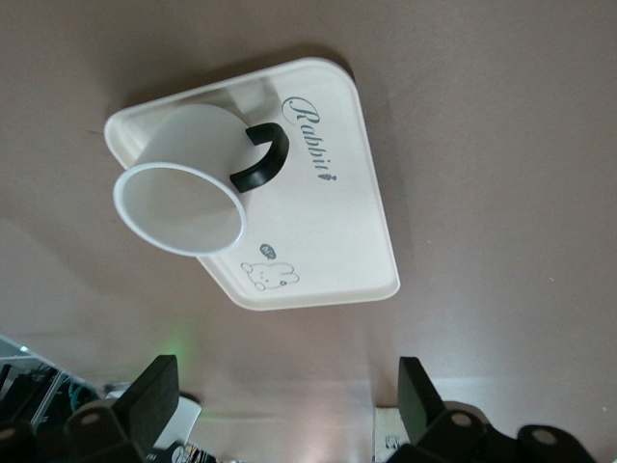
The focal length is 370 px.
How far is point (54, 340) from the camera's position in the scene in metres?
0.669

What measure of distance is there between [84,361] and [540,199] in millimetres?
825

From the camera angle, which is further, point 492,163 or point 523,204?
point 523,204

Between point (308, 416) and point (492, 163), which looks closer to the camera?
point (492, 163)

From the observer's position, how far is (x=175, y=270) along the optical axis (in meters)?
0.477

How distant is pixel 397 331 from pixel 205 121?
406 mm

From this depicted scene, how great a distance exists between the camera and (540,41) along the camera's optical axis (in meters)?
0.247

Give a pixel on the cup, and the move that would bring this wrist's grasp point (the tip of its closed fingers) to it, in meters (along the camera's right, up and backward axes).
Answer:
(182, 192), offset (-0.102, 0.100, -0.161)

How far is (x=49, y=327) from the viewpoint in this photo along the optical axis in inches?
24.86

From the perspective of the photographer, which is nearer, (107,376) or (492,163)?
(492,163)

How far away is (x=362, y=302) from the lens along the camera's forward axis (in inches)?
19.56

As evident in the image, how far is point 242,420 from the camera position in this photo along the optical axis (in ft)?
3.129

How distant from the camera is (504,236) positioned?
38.5 cm

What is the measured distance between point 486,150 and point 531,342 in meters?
0.368

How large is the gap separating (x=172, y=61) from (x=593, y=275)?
47.9cm

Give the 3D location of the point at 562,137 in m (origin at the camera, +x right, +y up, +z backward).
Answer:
(0.201, 0.079, -0.297)

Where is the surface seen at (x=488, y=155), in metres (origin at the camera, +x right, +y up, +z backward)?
(0.150, 0.068, -0.315)

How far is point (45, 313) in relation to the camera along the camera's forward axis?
0.595 metres
